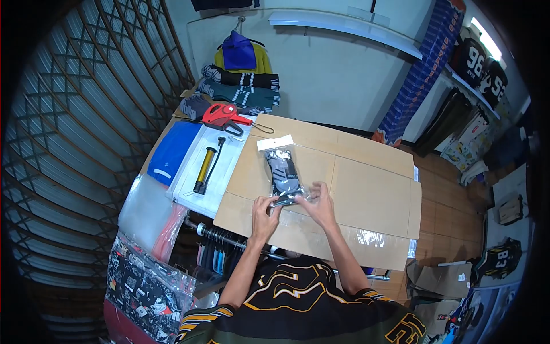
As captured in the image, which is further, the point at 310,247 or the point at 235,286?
the point at 310,247

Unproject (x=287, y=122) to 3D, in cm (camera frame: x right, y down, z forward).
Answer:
(6.7, -22.3, 70.5)

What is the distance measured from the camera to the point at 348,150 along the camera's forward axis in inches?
25.30

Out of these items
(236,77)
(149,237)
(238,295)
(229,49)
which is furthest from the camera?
(229,49)

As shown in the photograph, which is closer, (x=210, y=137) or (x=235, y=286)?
(x=235, y=286)

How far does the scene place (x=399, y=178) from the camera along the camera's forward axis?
582 mm

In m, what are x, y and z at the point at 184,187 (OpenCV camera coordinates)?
(-0.340, 0.043, 0.628)

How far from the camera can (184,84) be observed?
164.4cm

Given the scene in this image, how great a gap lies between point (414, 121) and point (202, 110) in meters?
2.122

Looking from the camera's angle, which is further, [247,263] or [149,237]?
[149,237]

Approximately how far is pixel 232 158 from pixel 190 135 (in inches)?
13.69

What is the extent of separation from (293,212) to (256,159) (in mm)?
237

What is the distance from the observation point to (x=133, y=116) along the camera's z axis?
44.74 inches

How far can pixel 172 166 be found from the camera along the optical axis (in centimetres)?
77.6

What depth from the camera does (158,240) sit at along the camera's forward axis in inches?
22.61

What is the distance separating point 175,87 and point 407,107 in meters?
2.310

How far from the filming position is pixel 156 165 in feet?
2.604

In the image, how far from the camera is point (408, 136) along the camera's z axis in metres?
1.550

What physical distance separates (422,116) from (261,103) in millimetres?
1764

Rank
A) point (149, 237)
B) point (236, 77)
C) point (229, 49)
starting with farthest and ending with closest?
point (229, 49)
point (236, 77)
point (149, 237)

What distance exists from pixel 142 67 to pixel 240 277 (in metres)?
1.767

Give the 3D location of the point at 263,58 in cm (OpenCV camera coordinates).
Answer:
(-6.7, -90.4, 113.5)

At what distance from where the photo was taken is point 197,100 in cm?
88.6
